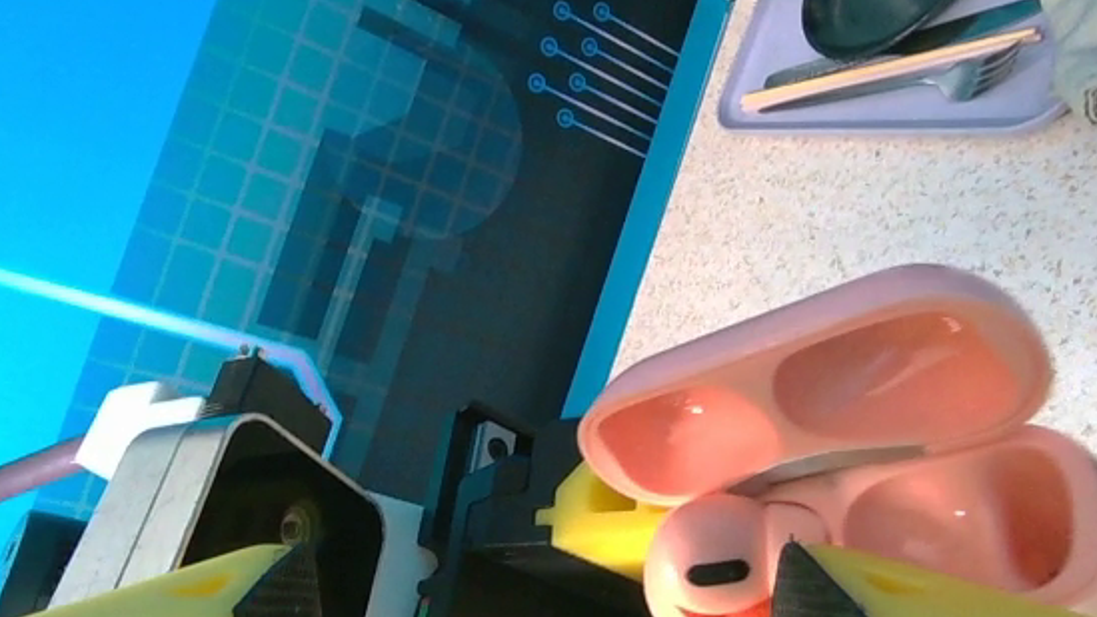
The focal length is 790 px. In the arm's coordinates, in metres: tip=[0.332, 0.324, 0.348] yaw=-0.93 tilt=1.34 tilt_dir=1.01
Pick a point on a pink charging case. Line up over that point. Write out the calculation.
Pink charging case: pixel (922, 356)
Where the gripper would land: (671, 610)
Gap right in the picture ≈ 0.042 m
Gap up in the picture ≈ 0.018 m
Picture right, in the arm's axes = (cos(yaw), sin(yaw)) = (cos(-0.93), sin(-0.93)) = (0.598, -0.802)
Picture up, in the arm's axes = (-sin(yaw), cos(yaw)) = (0.802, 0.598)
Move = gap right × picture right + gap up × picture up = 0.042 × (0.598, -0.802) + 0.018 × (0.802, 0.598) = (0.040, -0.023) m
Target = tip + move = (0.332, 0.324) + (0.040, -0.023) = (0.372, 0.301) m
Distance to move = √(0.040² + (-0.023)²) = 0.046 m
Lined up before moving (within 0.02 m)? 0.046 ≥ 0.02, so no
